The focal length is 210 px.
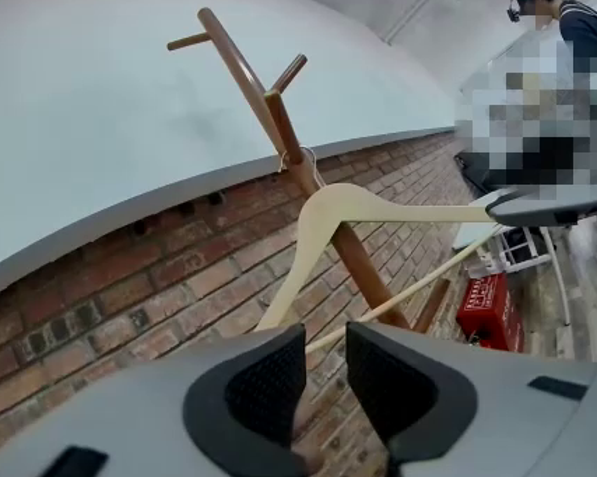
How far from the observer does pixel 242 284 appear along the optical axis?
482mm

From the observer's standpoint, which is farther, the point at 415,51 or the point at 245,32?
the point at 415,51

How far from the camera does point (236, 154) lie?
0.417 metres

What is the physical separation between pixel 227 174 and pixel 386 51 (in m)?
2.418

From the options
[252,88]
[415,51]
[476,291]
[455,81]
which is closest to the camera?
[252,88]

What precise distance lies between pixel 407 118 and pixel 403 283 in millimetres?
925

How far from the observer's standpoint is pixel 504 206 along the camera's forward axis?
0.123m

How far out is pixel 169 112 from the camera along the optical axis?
1.223 feet

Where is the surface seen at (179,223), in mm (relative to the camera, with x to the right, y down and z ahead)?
(-275, -33, 459)

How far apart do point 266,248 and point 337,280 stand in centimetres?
22.5

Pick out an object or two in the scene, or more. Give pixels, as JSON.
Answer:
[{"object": "hanger", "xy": [330, 214]}]

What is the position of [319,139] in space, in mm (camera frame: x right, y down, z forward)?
(57, -283, 559)

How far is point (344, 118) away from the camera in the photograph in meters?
0.666

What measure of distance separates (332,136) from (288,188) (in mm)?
208

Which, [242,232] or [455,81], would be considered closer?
[242,232]

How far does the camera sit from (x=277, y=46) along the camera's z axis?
0.658 m

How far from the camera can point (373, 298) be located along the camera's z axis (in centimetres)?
24.3

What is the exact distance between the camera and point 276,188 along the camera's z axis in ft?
1.999
